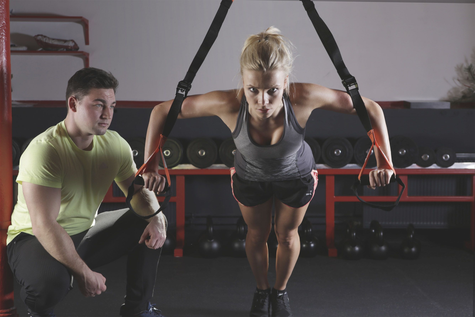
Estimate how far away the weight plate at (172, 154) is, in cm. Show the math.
Opposite edges: (169, 137), (169, 168)
Actual size ≈ 26.7 cm
Apparent size = 168 − 137 = 31 px
Focal length ≈ 390 px
Distance from the camera = focal length × actual size ÷ apparent size = 390 × 26.7 ÷ 31 = 335.9 cm
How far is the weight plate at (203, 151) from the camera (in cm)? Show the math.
Opposite edges: (186, 152), (217, 152)
Actual size ≈ 26.9 cm
Apparent size = 217 − 186 = 31 px
Distance from the camera = focal length × actual size ÷ apparent size = 390 × 26.9 ÷ 31 = 338.4 cm
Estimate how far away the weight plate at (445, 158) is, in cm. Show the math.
Opposite edges: (435, 159), (456, 158)
Actual size ≈ 18.1 cm
Apparent size = √((456 − 435)² + (159 − 158)²) = 21 px
Distance from the camera = focal length × actual size ÷ apparent size = 390 × 18.1 ÷ 21 = 336.1 cm
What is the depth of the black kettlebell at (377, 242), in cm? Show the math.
Opposite edges: (377, 221), (377, 259)
Actual size ≈ 31.2 cm
Apparent size = 259 − 221 = 38 px
Distance from the camera = focal length × actual size ÷ apparent size = 390 × 31.2 ÷ 38 = 320.2 cm
